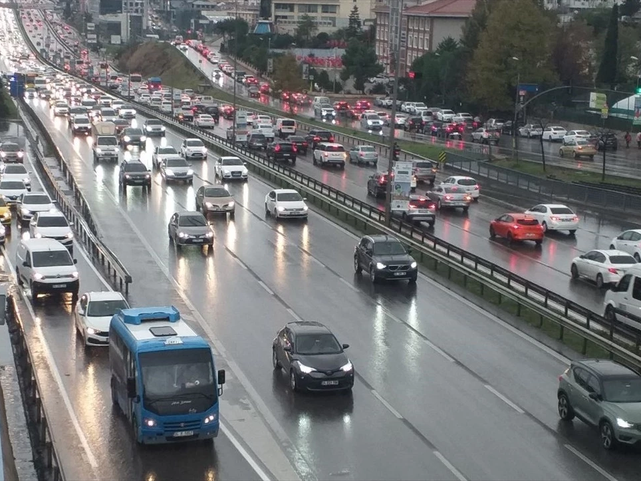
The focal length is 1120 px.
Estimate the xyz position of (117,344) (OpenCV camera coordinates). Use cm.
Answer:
(-395, 203, 2176)

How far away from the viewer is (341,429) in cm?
2159

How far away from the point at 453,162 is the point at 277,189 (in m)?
22.2

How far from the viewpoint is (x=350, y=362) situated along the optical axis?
2395 centimetres

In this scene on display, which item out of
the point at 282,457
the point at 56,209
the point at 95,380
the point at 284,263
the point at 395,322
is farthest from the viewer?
the point at 56,209

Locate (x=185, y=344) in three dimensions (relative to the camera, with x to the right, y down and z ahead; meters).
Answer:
(-2.42, 1.86, 20.09)

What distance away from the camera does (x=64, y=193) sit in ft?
178

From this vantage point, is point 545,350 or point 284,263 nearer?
point 545,350

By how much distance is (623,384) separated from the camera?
68.7ft

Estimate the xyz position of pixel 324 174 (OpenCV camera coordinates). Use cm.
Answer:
(26, -400, 6782)

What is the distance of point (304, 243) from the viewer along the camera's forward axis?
142 ft

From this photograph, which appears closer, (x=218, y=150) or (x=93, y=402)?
(x=93, y=402)

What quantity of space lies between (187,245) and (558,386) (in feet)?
67.1

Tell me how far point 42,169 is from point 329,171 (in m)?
17.3

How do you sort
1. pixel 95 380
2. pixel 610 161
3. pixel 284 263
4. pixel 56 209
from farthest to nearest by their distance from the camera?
pixel 610 161
pixel 56 209
pixel 284 263
pixel 95 380

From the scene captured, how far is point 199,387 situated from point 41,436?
3.15 metres

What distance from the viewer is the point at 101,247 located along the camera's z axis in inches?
1545

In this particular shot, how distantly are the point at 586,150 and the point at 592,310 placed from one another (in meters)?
46.4

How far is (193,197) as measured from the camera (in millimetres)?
55958

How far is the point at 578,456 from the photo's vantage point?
2030cm

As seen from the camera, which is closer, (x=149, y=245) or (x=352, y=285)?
(x=352, y=285)

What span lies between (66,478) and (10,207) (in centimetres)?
3501

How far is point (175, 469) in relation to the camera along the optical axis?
19.0 meters
